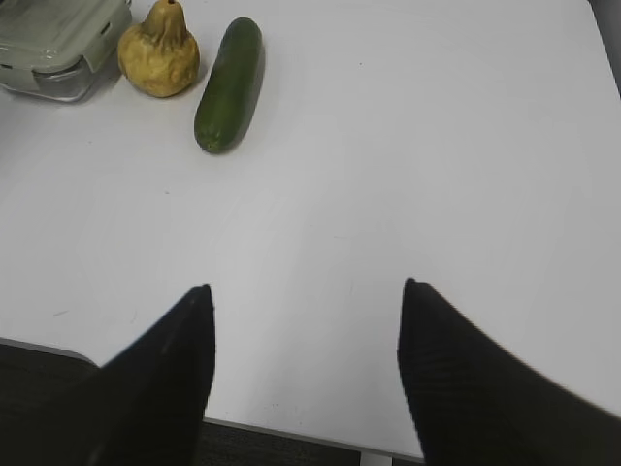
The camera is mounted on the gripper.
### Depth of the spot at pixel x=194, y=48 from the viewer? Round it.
It's 45 cm away.

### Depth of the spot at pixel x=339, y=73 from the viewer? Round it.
It's 52 cm away.

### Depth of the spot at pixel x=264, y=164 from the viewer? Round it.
It's 44 cm away.

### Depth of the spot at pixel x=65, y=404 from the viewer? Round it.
It's 7 cm away.

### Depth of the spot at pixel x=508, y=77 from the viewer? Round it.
It's 54 cm away.

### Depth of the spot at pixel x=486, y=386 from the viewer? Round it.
It's 7 cm away.

